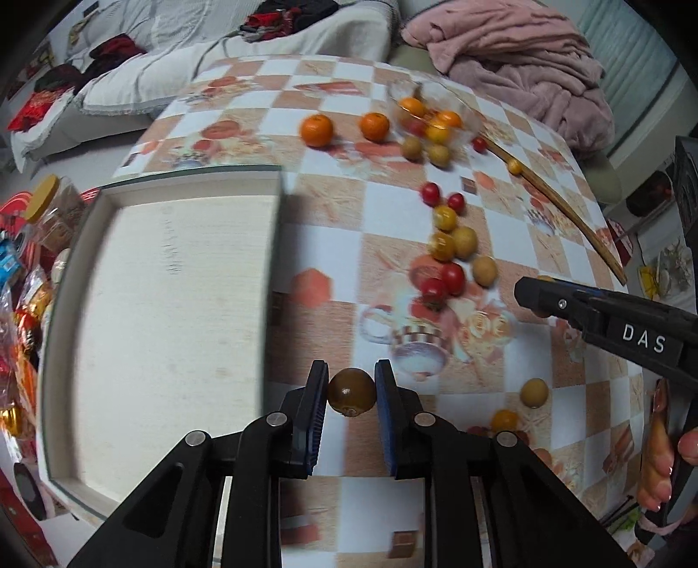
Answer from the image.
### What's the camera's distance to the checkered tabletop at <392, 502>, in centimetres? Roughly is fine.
It's 15 centimetres away.

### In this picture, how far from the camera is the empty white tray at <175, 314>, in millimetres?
Somewhere near 172 millimetres.

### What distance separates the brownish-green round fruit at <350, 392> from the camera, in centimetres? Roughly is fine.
It's 11 centimetres away.

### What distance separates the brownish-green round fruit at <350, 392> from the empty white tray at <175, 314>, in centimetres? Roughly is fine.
I get 15 centimetres.

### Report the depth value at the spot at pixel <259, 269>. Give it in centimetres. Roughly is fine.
The depth is 20 centimetres.

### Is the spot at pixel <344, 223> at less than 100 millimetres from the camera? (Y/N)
N

